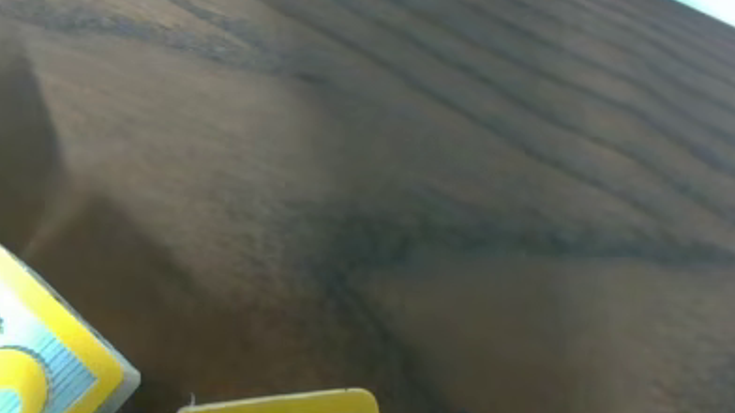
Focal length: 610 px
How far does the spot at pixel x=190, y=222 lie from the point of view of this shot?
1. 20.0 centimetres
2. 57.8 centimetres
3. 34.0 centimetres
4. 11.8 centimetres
4. 11.8 centimetres
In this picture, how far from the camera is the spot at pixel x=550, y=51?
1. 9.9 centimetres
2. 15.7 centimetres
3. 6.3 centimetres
2. 15.7 centimetres
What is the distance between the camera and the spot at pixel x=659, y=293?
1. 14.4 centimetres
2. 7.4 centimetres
1. 14.4 centimetres
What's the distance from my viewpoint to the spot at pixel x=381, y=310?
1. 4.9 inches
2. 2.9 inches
1. 4.9 inches
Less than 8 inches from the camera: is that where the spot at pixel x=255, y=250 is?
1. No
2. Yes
2. Yes
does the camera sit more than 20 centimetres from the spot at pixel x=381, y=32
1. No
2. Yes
1. No
